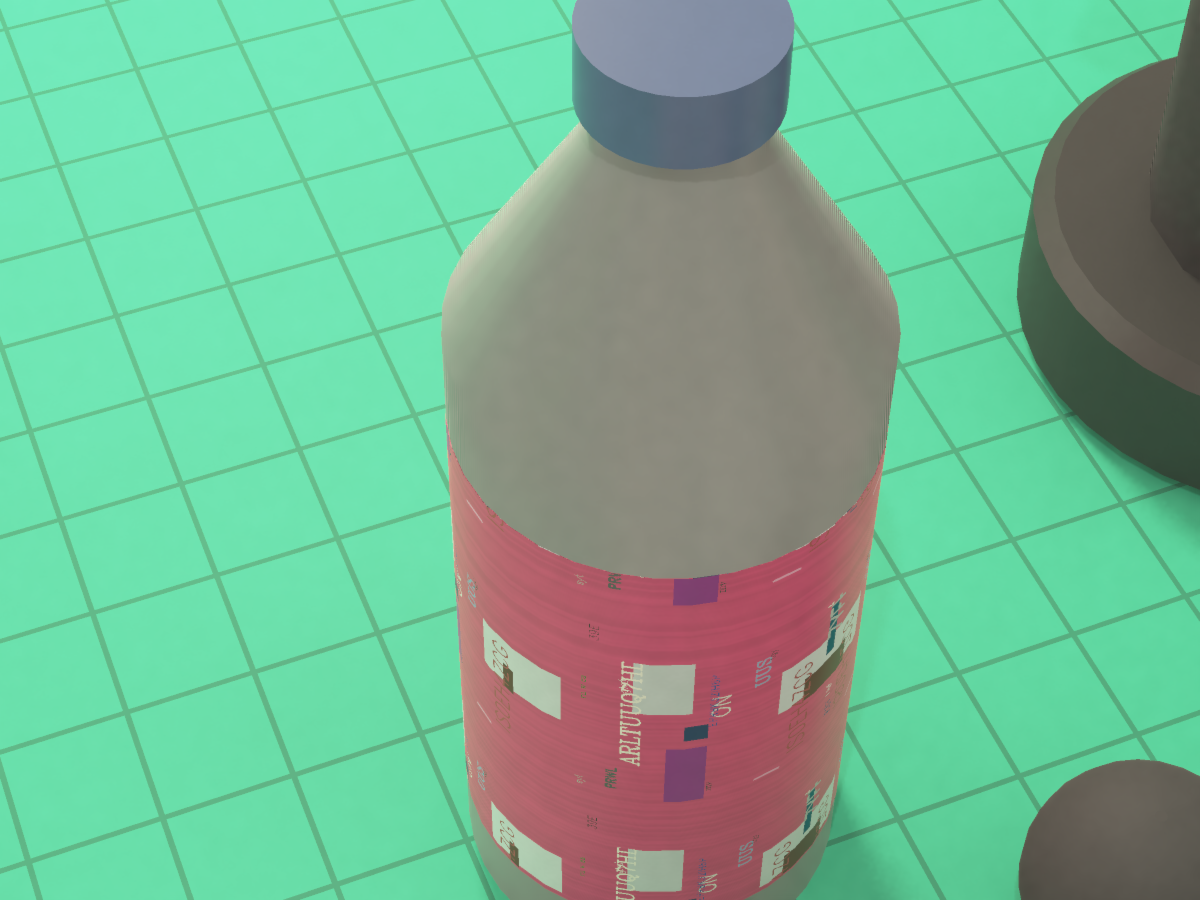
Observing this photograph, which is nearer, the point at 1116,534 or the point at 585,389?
the point at 585,389

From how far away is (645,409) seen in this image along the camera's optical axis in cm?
36.3

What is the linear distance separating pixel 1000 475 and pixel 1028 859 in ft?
0.37

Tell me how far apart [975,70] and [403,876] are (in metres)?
0.26

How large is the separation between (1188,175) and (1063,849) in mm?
153

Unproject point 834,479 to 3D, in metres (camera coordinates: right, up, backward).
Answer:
(0.035, -0.004, -0.380)

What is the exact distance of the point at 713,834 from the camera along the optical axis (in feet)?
1.44

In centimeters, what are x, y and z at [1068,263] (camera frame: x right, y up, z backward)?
(9.8, 3.9, -53.9)

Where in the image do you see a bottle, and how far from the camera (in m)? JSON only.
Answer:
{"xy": [664, 475], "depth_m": 0.367}

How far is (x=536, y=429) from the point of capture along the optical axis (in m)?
0.37

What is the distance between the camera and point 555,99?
0.62 m

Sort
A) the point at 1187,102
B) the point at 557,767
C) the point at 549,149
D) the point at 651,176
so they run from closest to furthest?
1. the point at 651,176
2. the point at 557,767
3. the point at 1187,102
4. the point at 549,149

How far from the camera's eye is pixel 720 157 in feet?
1.13

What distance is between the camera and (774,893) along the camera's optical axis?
0.47 meters

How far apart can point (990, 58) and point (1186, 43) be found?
0.382 feet

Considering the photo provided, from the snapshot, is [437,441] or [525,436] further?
[437,441]

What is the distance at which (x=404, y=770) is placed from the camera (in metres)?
0.50

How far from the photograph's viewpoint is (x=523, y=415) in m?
0.37
